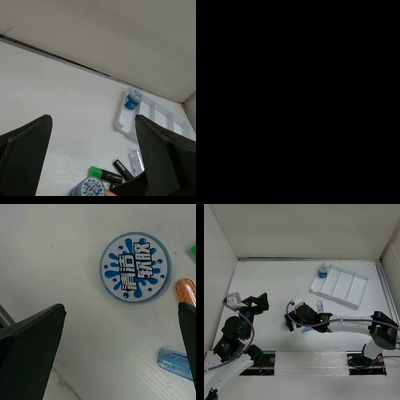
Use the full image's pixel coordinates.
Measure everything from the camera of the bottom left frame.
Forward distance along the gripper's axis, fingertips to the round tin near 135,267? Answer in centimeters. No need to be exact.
4
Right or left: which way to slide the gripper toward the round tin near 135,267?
right
